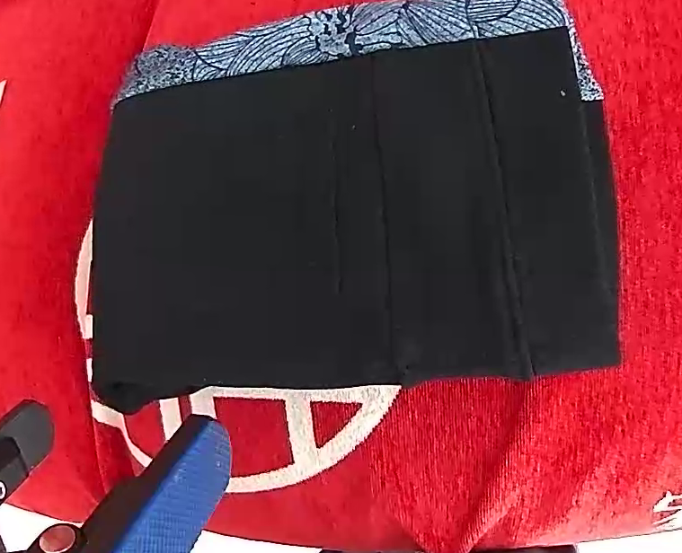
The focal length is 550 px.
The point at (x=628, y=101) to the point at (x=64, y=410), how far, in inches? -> 17.4 inches.
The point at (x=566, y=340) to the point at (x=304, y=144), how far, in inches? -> 5.9 inches.
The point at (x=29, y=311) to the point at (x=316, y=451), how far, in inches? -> 10.0 inches.
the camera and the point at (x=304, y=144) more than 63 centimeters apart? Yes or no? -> No.
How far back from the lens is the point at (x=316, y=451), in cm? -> 31.2 centimeters.
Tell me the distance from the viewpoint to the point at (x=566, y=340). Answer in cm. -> 21.1 centimeters.
